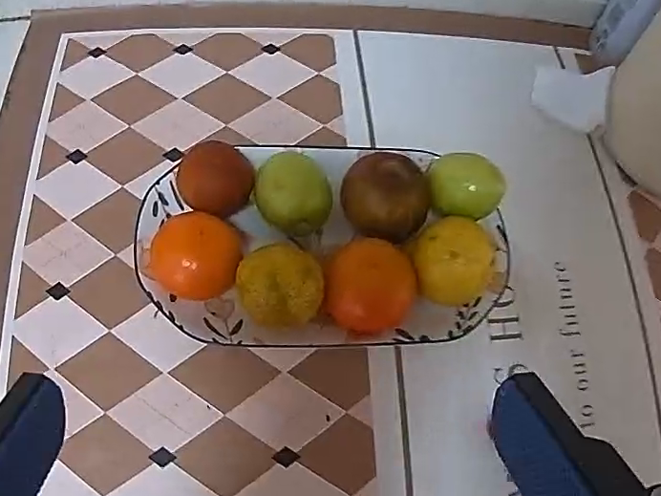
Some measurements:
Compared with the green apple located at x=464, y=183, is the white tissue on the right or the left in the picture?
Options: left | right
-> right
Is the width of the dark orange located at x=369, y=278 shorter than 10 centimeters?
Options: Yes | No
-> Yes
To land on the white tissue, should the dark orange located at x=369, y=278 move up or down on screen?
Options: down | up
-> up
